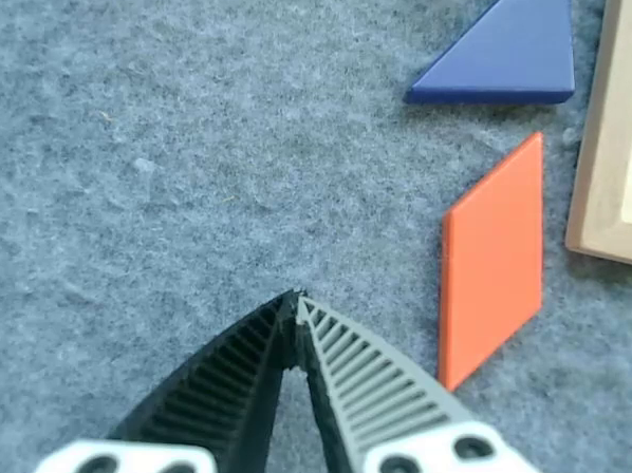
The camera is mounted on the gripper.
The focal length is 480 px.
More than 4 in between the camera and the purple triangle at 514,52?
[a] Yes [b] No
a
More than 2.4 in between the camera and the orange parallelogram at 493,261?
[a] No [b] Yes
b
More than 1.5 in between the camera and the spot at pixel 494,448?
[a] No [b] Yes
b
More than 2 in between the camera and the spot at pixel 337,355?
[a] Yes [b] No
a
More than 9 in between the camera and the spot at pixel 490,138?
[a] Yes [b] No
b
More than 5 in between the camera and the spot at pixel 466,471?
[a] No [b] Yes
a
